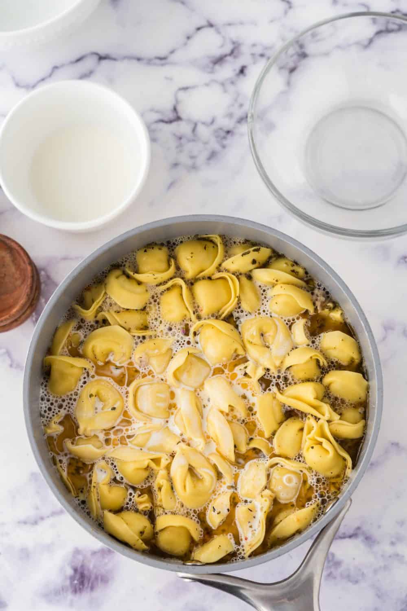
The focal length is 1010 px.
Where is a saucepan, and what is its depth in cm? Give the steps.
Pixel: (326, 524)
Endpoints: (130, 230), (304, 609)
Size in pixels = √((304 - 130)² + (609 - 230)²) = 417 px
Physical size ≈ 27.7 cm
Distance from the camera = focal length · physical size / size in pixels = 1010 · 27.7 / 417 = 67.1 cm
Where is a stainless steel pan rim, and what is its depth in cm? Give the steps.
Pixel: (160, 231)
Endpoints: (33, 447), (362, 312)
Size in pixels = √((362 - 33)² + (447 - 312)²) = 356 px
Physical size ≈ 23.4 cm
Distance from the camera = focal length · physical size / size in pixels = 1010 · 23.4 / 356 = 66.4 cm
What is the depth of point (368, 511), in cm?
74.2
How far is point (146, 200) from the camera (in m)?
0.75
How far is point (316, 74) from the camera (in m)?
0.72
